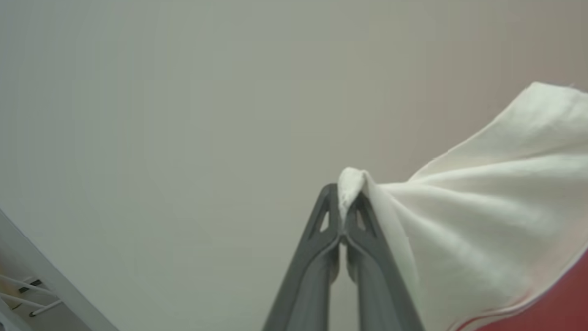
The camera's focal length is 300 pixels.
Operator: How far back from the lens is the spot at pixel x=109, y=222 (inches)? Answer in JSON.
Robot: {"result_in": 13.2}
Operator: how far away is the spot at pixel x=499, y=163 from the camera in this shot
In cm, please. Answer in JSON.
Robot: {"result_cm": 12.5}
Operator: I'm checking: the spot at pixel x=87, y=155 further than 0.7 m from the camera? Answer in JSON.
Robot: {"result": false}
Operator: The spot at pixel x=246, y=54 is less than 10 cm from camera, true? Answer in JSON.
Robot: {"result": false}
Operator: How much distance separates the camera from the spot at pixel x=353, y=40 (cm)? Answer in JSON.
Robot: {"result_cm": 25.7}
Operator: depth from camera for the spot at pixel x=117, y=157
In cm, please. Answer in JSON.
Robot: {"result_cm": 30.5}
